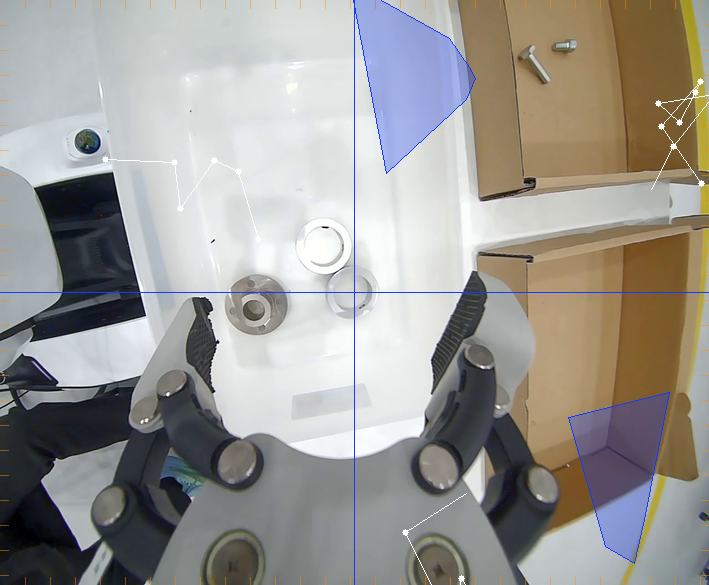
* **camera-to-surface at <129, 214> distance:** 15 cm
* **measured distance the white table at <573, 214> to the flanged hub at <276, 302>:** 33 cm
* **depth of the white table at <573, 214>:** 28 cm
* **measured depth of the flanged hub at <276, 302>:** 24 cm
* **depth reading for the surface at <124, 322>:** 57 cm
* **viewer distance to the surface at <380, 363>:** 28 cm
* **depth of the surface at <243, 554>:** 4 cm
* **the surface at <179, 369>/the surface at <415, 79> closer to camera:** the surface at <179, 369>
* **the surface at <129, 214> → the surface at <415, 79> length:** 26 cm
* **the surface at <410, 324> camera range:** 27 cm
